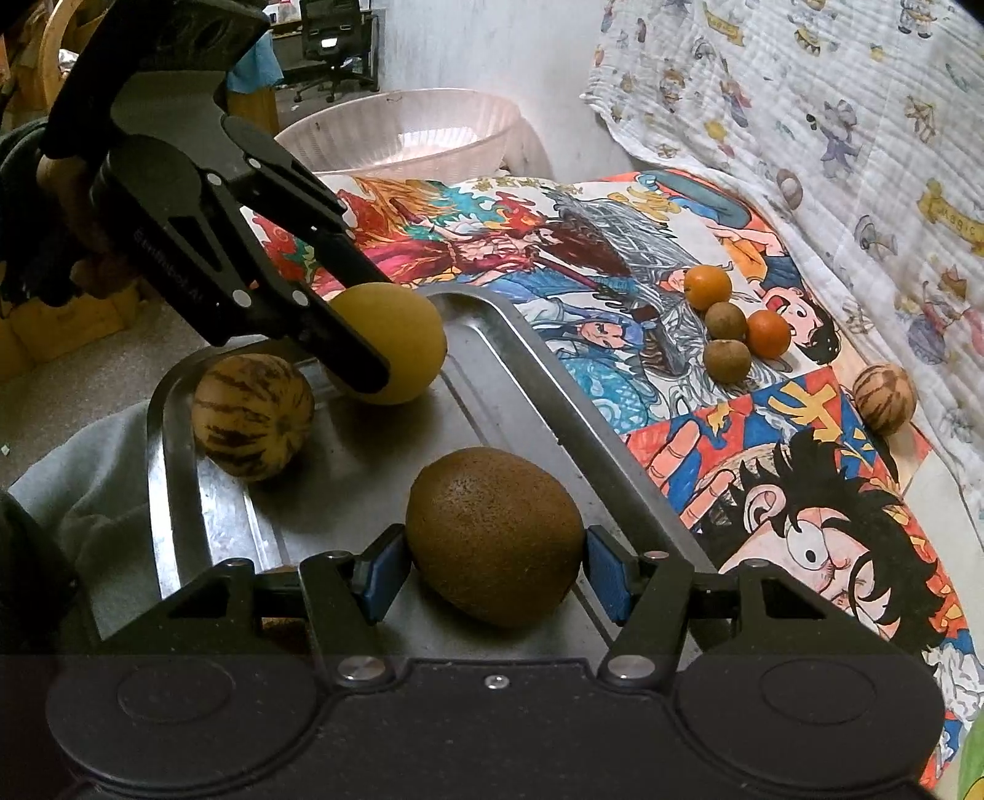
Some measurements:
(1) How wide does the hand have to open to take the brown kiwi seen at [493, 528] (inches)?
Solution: 2.3
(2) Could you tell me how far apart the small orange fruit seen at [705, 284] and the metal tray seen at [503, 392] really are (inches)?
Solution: 6.5
